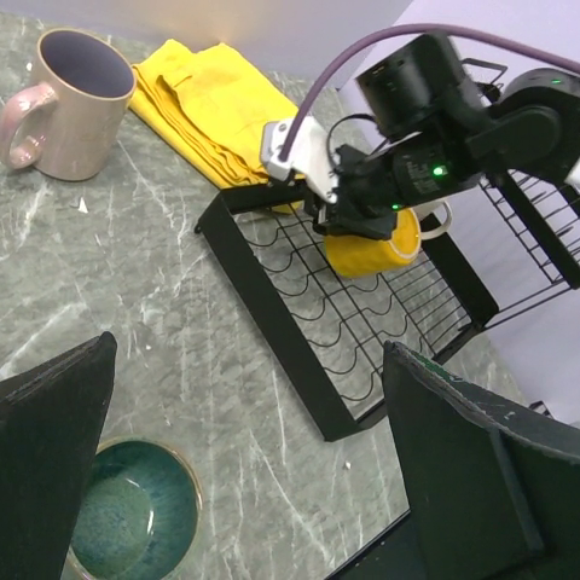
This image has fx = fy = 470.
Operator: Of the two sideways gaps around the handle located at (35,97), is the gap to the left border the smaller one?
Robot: yes
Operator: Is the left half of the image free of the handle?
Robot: no
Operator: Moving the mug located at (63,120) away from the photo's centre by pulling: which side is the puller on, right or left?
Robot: left
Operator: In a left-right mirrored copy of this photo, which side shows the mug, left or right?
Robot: right
